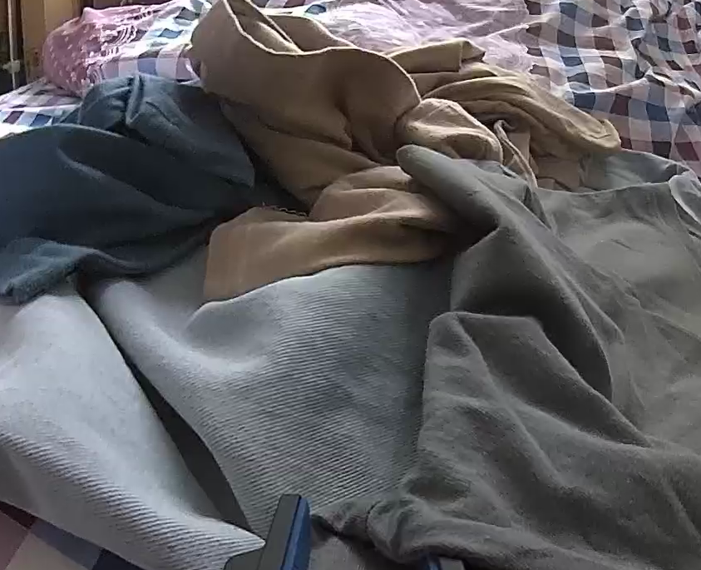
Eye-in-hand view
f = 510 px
Relative to the camera, the surface at (x=152, y=419) sits at a depth of 13.3 centimetres.
In this image, the depth of the surface at (x=456, y=413) is roughly 11.9 centimetres.
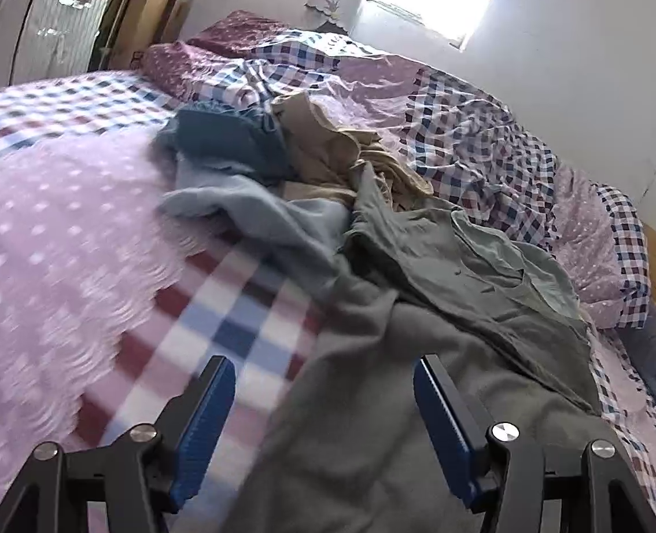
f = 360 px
Relative to the camera, the surface at (x=371, y=201) sits at a depth of 37.4 centimetres.
In this image, the depth of the surface at (x=47, y=286) is roughly 17.2 centimetres.
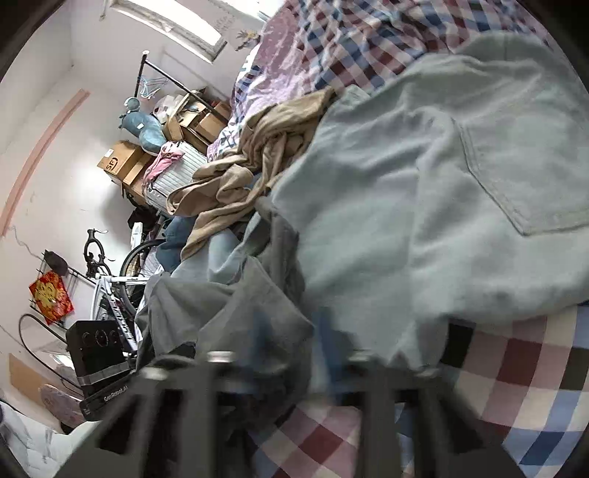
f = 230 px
Relative to the camera, the surface at (x=120, y=214) sits at a depth of 156.9 centimetres.
In this image, the depth of the surface at (x=271, y=68) is roughly 48.9 centimetres.
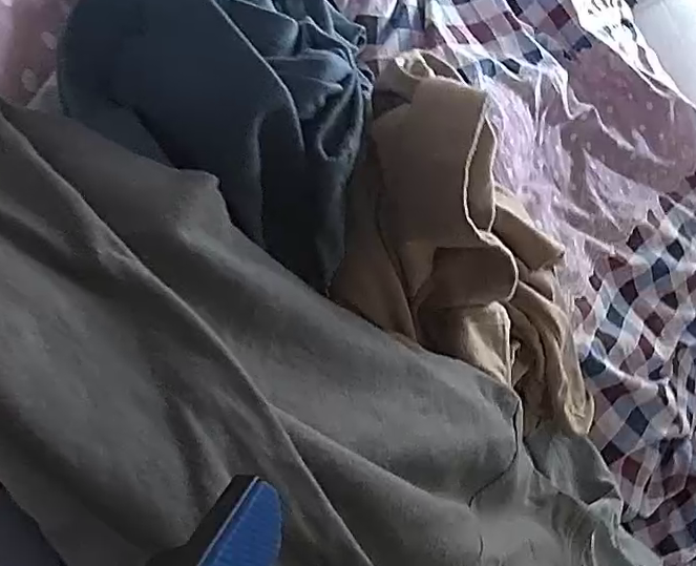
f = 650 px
Relative to the camera, the surface at (x=217, y=457) sits at a depth of 14.0 centimetres.
In this image, the depth of the surface at (x=183, y=14) is roughly 18.5 centimetres.
